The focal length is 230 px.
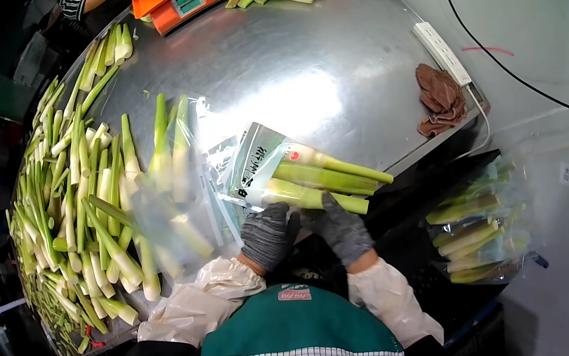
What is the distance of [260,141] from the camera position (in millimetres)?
412

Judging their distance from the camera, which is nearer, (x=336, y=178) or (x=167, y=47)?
(x=336, y=178)

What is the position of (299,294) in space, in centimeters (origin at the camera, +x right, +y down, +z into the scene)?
(1.7, 14.8, 26.1)

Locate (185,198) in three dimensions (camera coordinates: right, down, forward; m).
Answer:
(-0.211, 0.039, 0.446)

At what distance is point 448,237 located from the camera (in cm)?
55.1

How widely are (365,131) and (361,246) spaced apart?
251mm

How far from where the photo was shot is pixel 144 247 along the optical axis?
0.42m

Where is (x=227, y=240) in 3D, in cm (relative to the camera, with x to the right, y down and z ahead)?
(-12.1, 12.6, 44.9)

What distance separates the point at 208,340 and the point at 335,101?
0.48m

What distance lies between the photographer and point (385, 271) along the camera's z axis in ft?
0.98

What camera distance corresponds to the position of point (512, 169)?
1.197ft

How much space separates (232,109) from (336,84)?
0.774 feet

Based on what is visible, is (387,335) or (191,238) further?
(191,238)

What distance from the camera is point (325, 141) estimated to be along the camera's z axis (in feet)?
1.51

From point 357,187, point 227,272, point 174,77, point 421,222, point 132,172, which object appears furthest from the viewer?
point 421,222

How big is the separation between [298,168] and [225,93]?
0.25 m

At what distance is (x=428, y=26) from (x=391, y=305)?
2.191 feet

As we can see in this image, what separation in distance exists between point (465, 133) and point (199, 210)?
2.648 ft

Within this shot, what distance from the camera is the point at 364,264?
1.029 feet

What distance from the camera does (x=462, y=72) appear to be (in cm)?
40.2

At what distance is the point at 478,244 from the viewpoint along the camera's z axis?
44.4 cm

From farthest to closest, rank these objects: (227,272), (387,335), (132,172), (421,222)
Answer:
(421,222)
(132,172)
(227,272)
(387,335)

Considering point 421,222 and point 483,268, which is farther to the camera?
point 421,222
